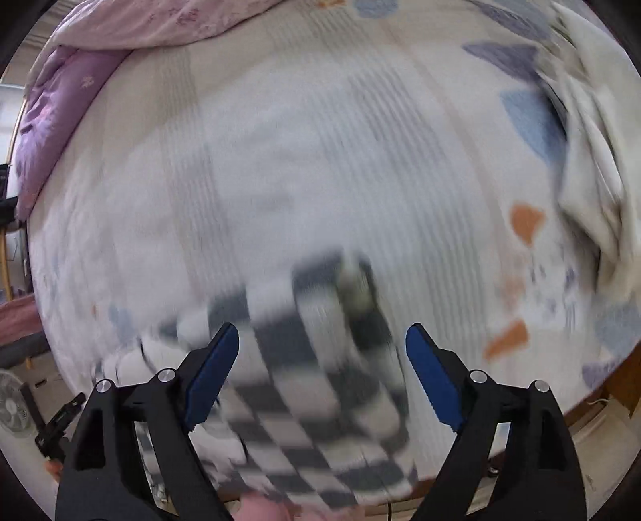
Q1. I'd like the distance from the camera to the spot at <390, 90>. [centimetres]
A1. 19.9 cm.

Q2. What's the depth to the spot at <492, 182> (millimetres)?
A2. 192 mm.

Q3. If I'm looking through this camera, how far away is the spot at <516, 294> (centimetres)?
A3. 20.1 cm.

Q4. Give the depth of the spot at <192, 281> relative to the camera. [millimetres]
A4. 254 mm.

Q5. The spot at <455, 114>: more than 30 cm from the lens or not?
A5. No.

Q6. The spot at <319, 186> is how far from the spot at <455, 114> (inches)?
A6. 6.3 in.

